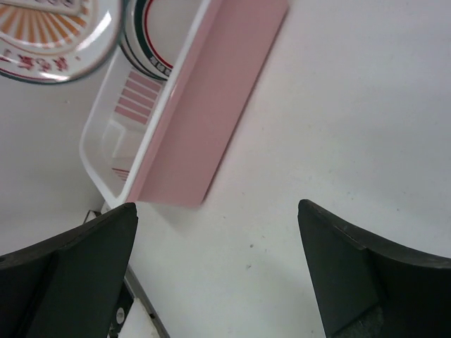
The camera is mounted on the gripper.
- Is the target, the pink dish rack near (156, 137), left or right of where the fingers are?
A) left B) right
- A)
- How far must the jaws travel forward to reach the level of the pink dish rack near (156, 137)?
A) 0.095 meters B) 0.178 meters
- B)
